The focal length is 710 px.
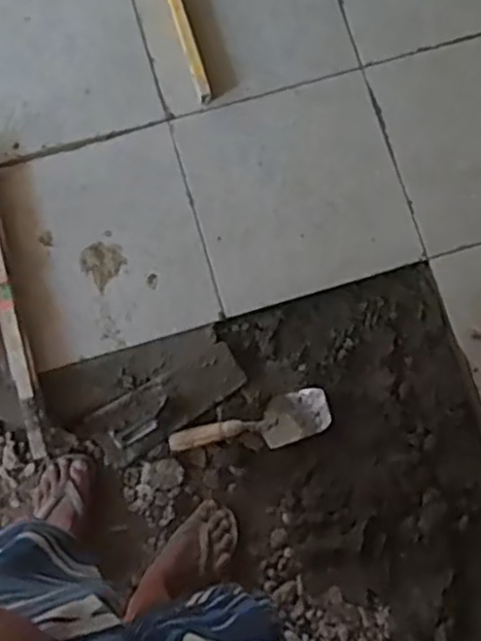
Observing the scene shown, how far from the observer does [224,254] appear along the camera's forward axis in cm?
134.8

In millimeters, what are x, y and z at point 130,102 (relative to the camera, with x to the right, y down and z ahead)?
(-215, -424, 1344)

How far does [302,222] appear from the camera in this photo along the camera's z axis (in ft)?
4.456

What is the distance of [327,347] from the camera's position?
54.20 inches

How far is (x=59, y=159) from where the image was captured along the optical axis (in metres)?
1.339

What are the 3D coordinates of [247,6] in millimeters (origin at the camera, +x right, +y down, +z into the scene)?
(15, -637, 1380)

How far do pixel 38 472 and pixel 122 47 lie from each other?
825mm

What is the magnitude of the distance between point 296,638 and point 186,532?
0.863 feet

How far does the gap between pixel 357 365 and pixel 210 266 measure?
0.336 meters

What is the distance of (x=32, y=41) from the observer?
1.360 m

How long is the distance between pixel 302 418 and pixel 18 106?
80.6 cm

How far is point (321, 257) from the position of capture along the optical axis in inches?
53.35

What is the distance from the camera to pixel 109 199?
4.387 feet

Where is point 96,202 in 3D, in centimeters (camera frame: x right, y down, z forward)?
(-27.5, -22.6, 133.8)

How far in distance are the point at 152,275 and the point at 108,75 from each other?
1.338 ft

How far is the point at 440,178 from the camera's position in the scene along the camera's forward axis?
1327 mm

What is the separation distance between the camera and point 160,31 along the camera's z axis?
1.350 meters

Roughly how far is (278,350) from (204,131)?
0.447 m
